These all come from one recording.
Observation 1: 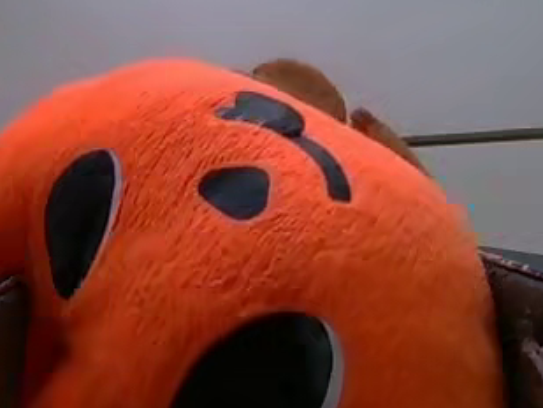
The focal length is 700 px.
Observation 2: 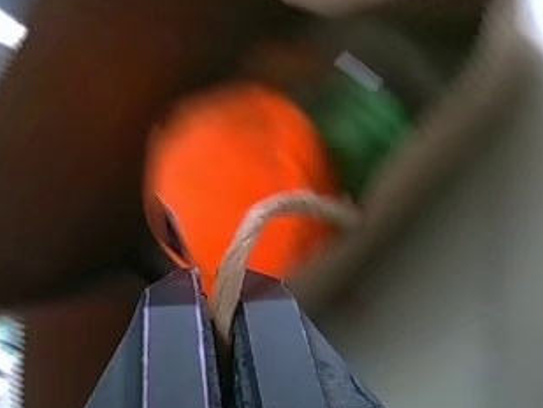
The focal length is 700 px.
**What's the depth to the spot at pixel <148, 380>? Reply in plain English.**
Depth: 6.9 cm.

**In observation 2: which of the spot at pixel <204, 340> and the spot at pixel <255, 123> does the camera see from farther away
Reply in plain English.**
The spot at pixel <255, 123>, it's more distant.

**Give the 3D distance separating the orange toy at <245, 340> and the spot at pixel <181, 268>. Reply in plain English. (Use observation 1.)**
Roughly 1.1 cm in a straight line.

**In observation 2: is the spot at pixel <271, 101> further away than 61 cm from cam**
no

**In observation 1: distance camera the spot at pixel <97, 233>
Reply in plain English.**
Maybe 8.8 cm.

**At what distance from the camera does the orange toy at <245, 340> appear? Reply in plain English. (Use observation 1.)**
Maybe 7.8 cm.

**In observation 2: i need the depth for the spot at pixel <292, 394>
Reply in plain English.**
Roughly 6.9 cm from the viewpoint.

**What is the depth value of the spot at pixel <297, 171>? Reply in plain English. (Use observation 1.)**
Close to 8.8 cm.

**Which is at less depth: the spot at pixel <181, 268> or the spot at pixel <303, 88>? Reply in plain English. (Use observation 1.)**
I'd say the spot at pixel <181, 268>.

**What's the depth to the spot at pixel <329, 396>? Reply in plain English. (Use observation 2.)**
Approximately 7.0 cm.

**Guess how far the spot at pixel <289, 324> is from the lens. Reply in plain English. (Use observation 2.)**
Somewhere near 7.8 cm.

